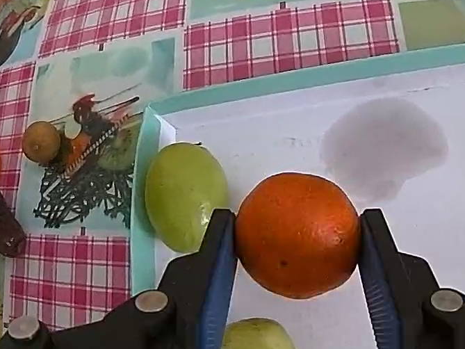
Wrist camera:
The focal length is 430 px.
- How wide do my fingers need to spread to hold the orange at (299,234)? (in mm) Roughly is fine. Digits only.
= 34
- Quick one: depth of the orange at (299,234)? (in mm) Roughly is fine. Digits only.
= 105
